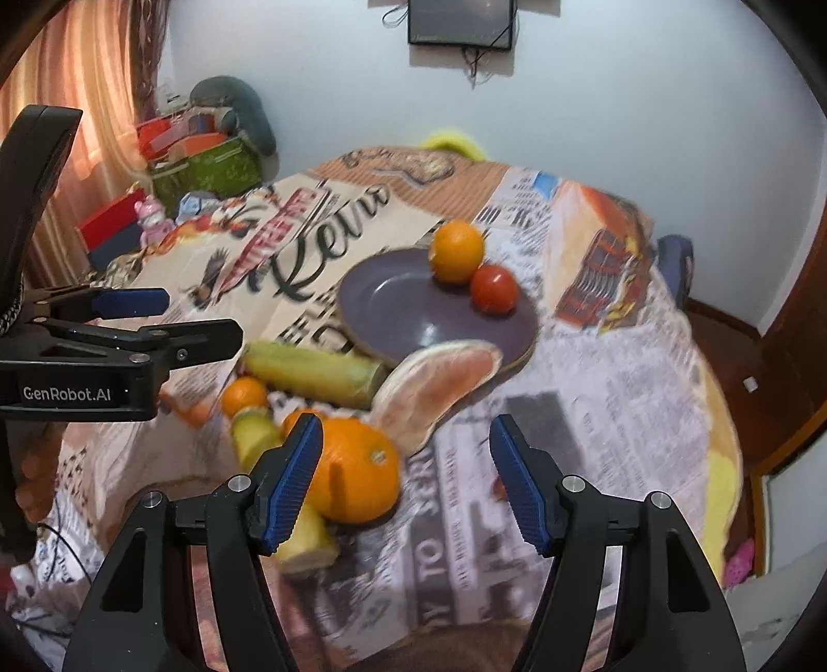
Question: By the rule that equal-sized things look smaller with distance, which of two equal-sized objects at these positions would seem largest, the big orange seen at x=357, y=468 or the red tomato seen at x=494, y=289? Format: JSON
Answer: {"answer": "the big orange"}

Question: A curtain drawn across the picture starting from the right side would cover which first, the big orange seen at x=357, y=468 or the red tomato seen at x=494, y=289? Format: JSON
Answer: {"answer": "the red tomato"}

